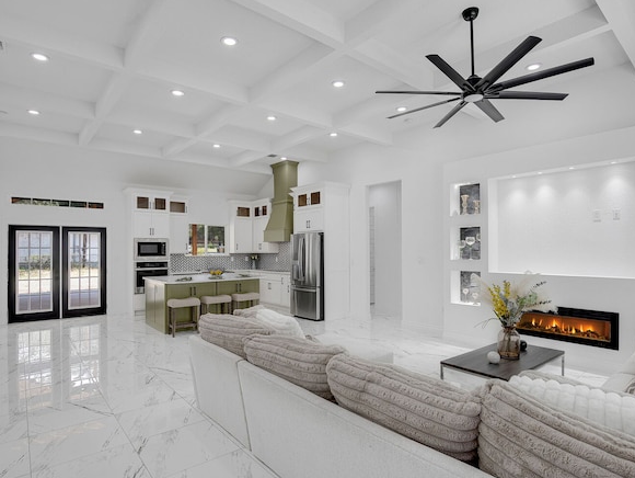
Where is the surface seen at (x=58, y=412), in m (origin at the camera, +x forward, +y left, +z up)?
(3.30, 2.20, -1.48)

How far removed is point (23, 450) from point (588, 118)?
245 inches

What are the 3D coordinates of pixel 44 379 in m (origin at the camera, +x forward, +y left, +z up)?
(4.16, 2.92, -1.50)

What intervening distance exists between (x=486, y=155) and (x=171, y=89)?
4.29 m

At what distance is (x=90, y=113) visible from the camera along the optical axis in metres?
5.46

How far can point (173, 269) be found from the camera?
910cm

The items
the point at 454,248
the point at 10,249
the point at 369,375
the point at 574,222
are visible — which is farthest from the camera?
the point at 10,249

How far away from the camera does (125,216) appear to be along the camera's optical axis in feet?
27.8

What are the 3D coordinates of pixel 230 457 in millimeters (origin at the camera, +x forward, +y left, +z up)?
(2514, 566, -1426)

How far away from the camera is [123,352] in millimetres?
5224

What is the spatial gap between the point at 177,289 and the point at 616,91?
650 centimetres

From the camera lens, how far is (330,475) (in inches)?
71.1

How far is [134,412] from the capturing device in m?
3.28

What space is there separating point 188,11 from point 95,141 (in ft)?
16.0

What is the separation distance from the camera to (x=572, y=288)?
177 inches

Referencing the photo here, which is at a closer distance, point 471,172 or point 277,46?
point 277,46

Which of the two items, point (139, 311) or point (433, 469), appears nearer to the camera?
point (433, 469)

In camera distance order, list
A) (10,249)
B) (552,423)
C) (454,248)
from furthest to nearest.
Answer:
(10,249) > (454,248) > (552,423)

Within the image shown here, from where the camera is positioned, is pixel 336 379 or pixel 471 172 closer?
pixel 336 379

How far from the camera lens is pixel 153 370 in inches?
175

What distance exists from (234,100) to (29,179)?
5.14 meters

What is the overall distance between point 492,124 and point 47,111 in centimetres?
612

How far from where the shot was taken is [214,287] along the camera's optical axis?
6754 mm
